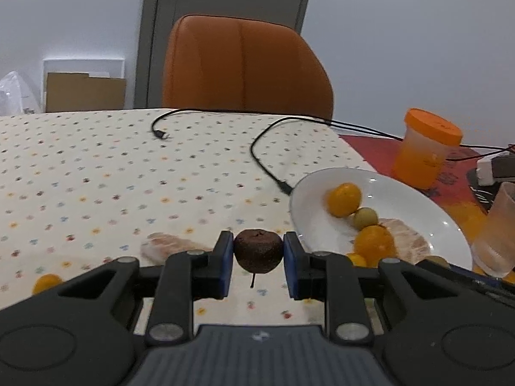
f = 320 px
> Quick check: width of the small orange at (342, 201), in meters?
Around 0.042 meters.
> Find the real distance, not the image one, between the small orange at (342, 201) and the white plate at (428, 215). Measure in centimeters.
Around 11.7 centimeters.
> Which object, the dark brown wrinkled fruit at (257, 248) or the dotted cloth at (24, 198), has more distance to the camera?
The dotted cloth.
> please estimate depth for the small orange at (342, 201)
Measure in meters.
Around 0.331 meters.
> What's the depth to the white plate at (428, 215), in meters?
Around 0.343 meters.
